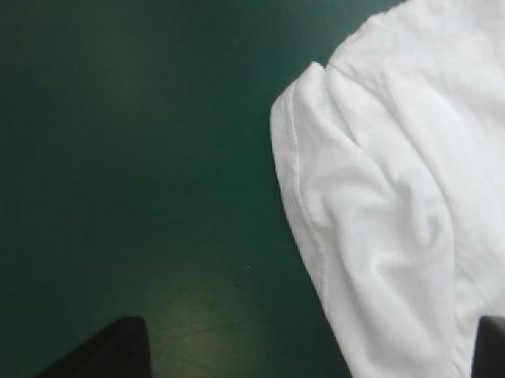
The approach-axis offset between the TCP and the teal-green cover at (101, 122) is 20.5 centimetres.
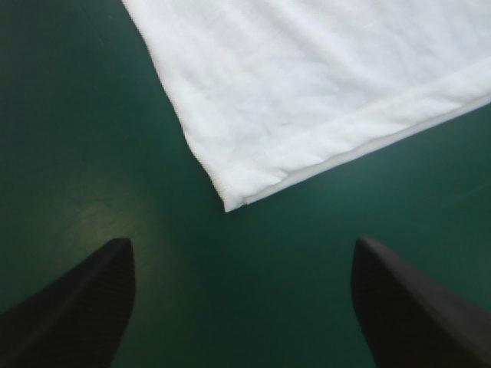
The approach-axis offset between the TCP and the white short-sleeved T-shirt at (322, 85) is 10.8 centimetres.
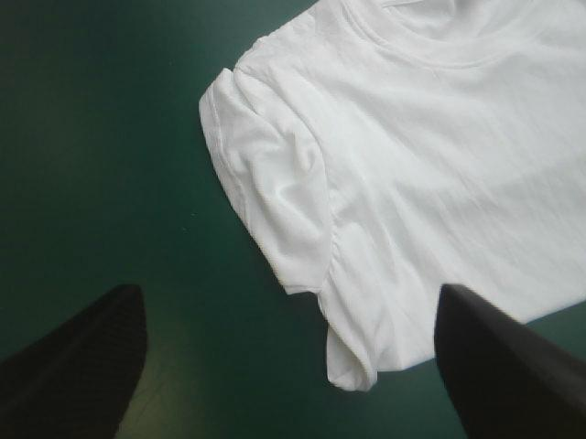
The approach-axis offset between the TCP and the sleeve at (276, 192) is 20.7 centimetres.
